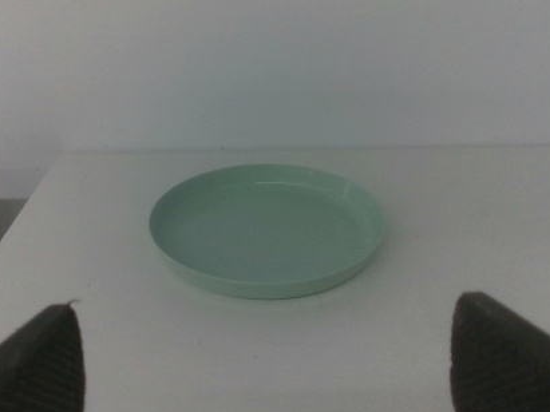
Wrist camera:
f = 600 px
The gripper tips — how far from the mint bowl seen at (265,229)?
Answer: 36.4 cm
